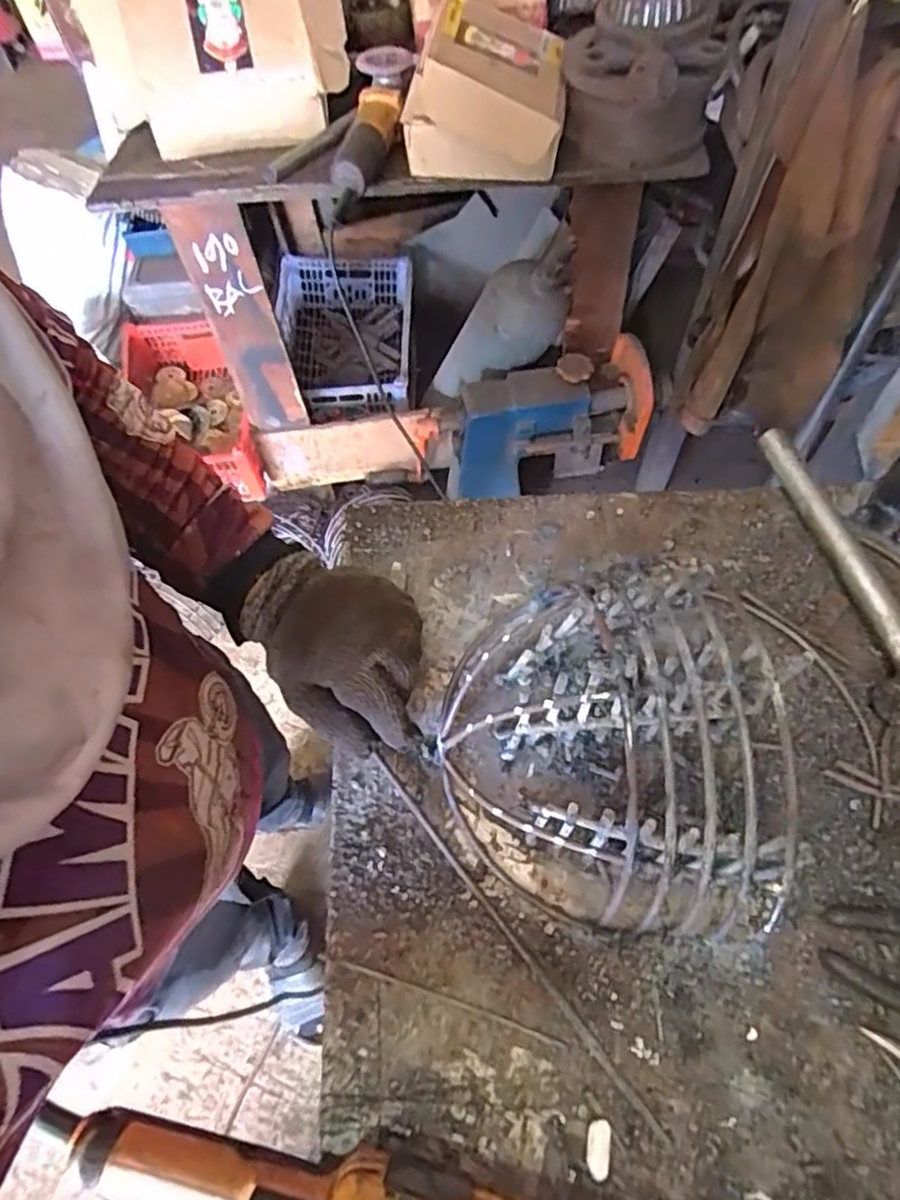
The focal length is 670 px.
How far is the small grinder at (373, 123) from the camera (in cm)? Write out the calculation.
Opposite edges: (379, 46), (338, 220)
True size ≈ 26.0 cm
Apparent size = √((379 - 338)² + (220 - 46)²) = 179 px
Distance from the camera = focal length · true size / apparent size = 670 · 26.0 / 179 = 97.3 cm
